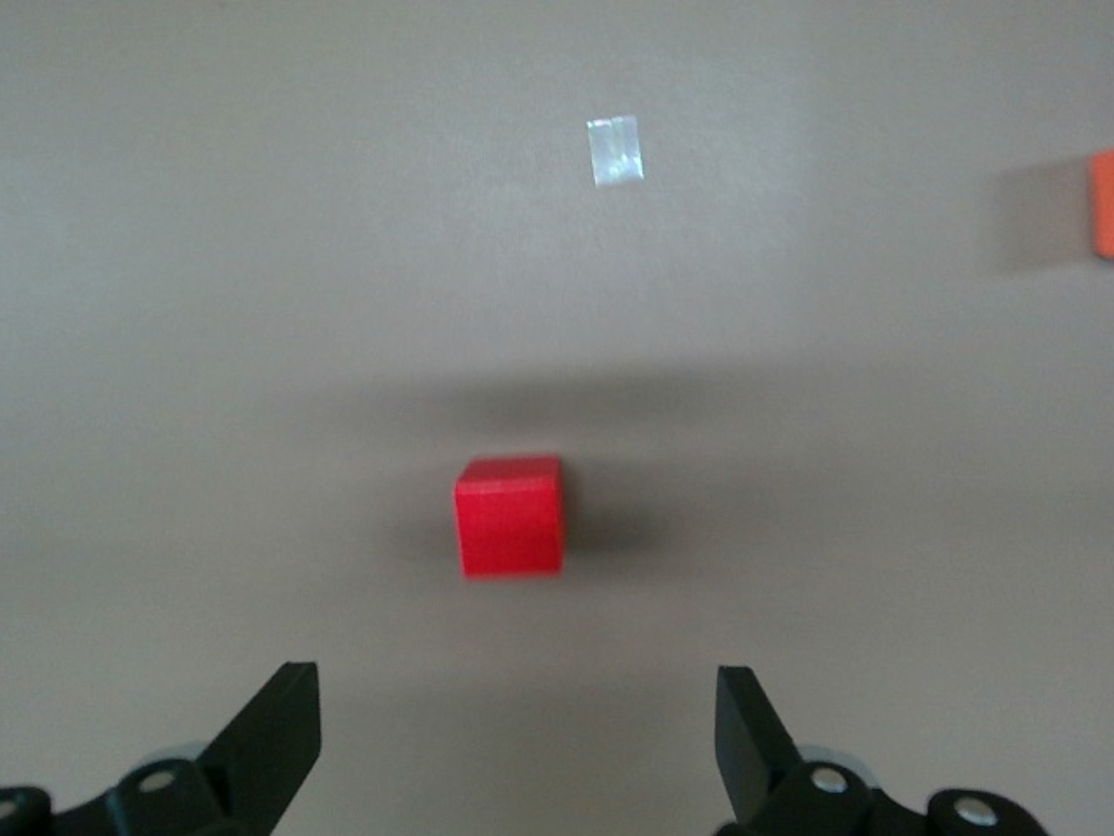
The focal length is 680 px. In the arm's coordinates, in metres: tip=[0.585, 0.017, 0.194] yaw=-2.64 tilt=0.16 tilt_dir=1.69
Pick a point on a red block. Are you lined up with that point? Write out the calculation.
Red block: at (509, 497)
Where the gripper would land: (563, 463)
Error right in the picture ≈ -0.025 m
Error up in the picture ≈ -0.008 m
Picture right, in the arm's axes = (cos(yaw), sin(yaw)) = (cos(-2.64), sin(-2.64)) = (-0.877, -0.481)
Picture up, in the arm's axes = (-sin(yaw), cos(yaw)) = (0.481, -0.877)
Move = error right · picture right + error up · picture up = -0.025 · (-0.877, -0.481) + (-0.008) · (0.481, -0.877) = (0.018, 0.019) m
New position = tip + move = (0.585, 0.017) + (0.018, 0.019) = (0.603, 0.036) m
Distance to move = √(0.018² + 0.019²) = 0.026 m
Lined up (within 0.02 m)? 0.026 ≥ 0.02, so no
